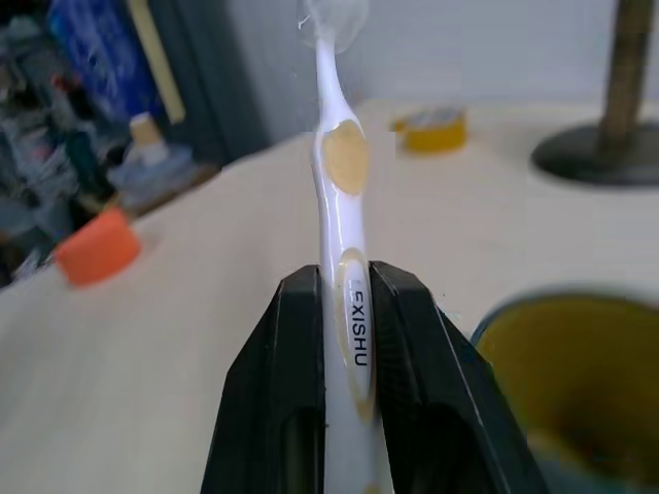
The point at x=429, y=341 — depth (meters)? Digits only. 0.06
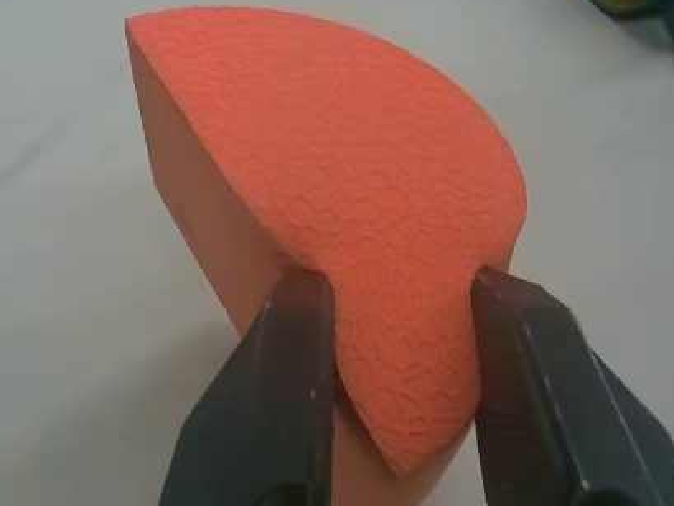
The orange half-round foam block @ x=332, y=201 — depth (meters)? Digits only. 0.10
